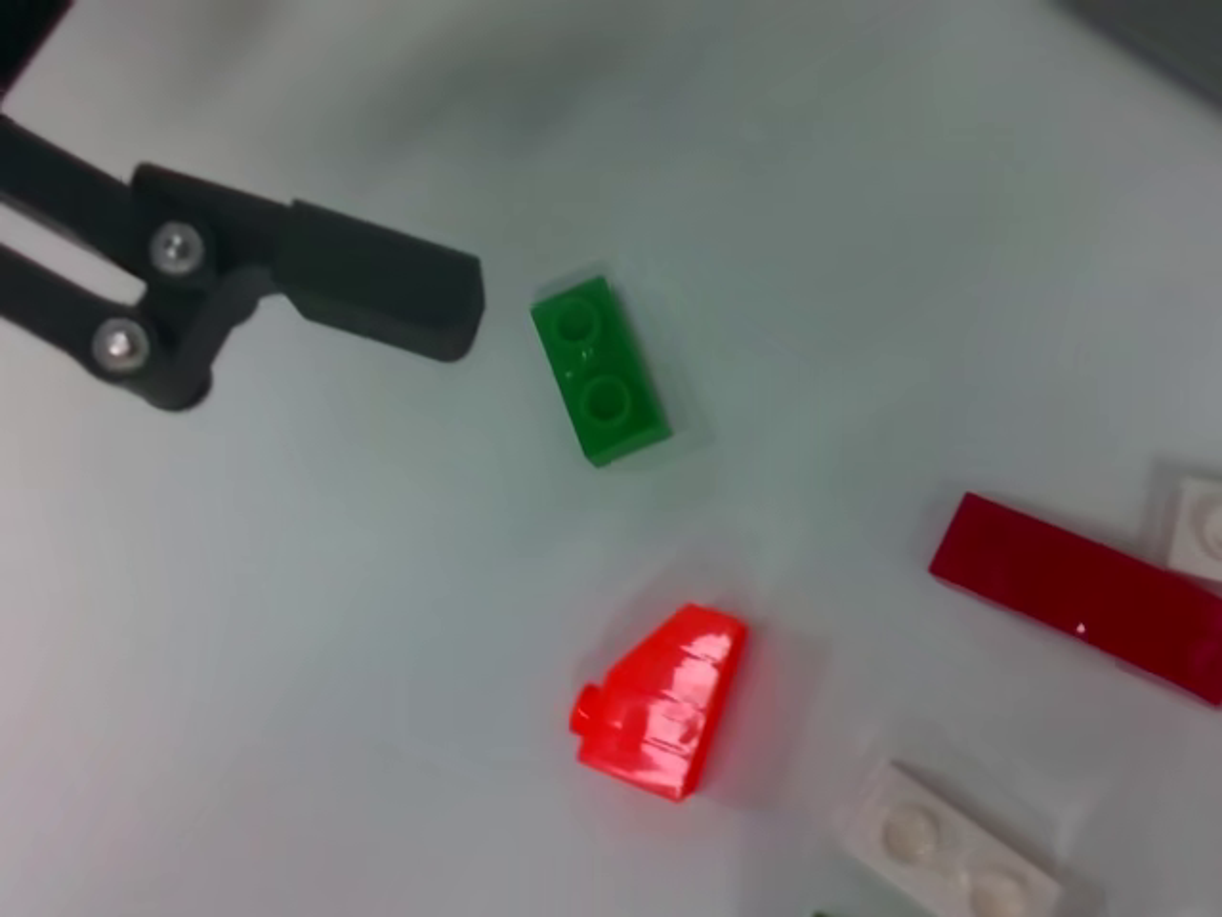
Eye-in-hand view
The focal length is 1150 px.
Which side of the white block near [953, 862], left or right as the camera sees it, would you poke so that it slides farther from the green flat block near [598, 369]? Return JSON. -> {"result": "left"}
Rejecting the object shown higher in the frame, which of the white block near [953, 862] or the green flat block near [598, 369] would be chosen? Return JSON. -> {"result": "the white block"}
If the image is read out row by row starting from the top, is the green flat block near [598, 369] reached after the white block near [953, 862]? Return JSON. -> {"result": "no"}
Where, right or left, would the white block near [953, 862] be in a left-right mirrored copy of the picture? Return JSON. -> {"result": "left"}
